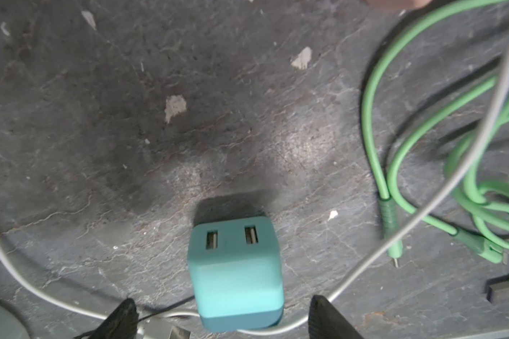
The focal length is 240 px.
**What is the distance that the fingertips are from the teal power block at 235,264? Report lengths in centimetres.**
About 1.8 cm from the teal power block at 235,264.

